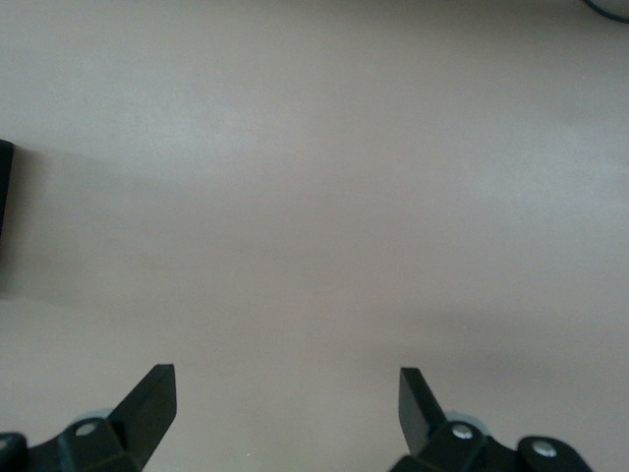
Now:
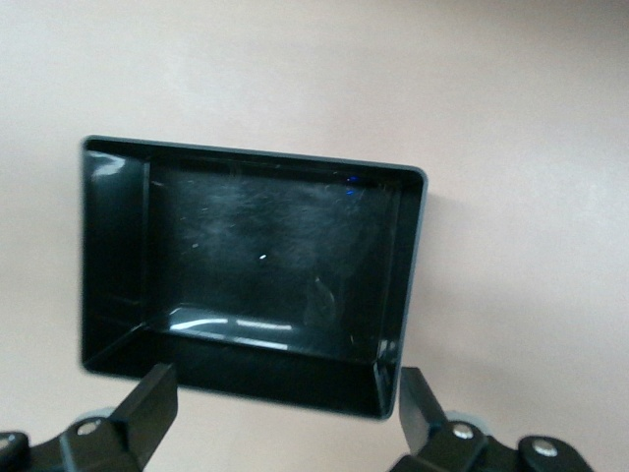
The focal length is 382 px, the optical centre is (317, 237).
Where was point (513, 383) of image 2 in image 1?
[499, 282]
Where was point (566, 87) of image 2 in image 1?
[495, 67]
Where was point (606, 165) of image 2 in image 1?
[532, 115]
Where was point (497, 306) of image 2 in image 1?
[478, 226]
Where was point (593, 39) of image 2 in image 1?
[506, 34]
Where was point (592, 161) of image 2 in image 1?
[522, 114]
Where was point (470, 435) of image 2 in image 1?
on the gripper
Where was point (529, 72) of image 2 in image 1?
[469, 60]
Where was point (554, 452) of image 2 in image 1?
on the gripper
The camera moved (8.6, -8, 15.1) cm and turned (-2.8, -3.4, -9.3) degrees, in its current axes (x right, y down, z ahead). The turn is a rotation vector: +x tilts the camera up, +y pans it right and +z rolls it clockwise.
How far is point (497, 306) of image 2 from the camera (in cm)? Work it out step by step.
In image 1: (478, 226)
Lens distortion: small
Without the rotation = (478, 226) rotated by (2.8, 3.4, 9.3) degrees = (507, 236)
Disparity in y = 236 − 306 = -70 px
Pixels from centre = 236 − 237 = -1 px
Depth = (focal length × move down − pixels from centre × move ahead) / disparity = (382 × (-8) − (-1) × 15.1) / (-70) = (-3056 − (-15.1)) / (-70) = -3040.9 / (-70) = 43.4 cm
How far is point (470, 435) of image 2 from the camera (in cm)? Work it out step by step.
In image 1: it moves with the camera, so can't triangulate
Depth ≈ 10.2 cm
